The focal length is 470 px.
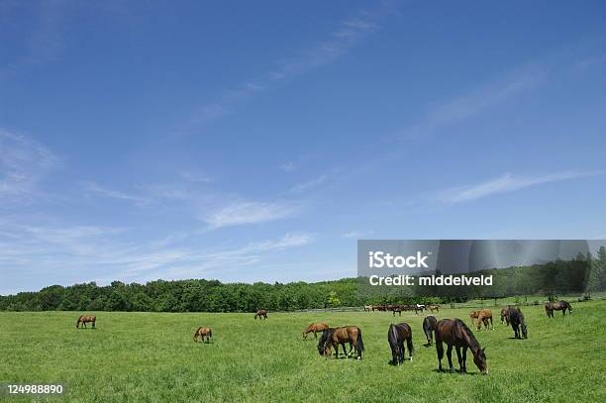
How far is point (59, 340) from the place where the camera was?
3950cm

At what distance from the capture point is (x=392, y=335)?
24.3 metres

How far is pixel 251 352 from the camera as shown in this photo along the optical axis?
109 feet

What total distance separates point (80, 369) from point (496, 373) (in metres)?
21.6

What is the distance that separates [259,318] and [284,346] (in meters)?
34.2

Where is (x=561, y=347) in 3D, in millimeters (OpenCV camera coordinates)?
(16322, 9175, 29859)

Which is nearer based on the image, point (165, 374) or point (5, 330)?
point (165, 374)

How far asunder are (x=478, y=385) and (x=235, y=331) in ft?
121

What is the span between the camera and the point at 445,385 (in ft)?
58.7

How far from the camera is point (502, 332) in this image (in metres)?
42.8

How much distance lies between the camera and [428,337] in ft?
110

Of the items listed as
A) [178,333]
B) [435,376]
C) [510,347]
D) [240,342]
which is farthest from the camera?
[178,333]

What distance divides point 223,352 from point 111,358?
24.4 ft

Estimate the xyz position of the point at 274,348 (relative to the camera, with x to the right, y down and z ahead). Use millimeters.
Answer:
(-2115, 10982, 35500)

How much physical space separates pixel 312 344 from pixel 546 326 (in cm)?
2154

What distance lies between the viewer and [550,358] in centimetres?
2541

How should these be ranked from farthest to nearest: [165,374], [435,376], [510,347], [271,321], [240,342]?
1. [271,321]
2. [240,342]
3. [510,347]
4. [165,374]
5. [435,376]

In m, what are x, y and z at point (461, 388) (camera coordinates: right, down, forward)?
(5.79, 6.82, 17.27)

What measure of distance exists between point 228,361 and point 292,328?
88.5 feet

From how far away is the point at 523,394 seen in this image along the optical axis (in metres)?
16.3

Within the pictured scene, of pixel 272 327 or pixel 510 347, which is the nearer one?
pixel 510 347

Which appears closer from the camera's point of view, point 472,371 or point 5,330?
point 472,371

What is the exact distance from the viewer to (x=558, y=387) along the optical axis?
17.4 m
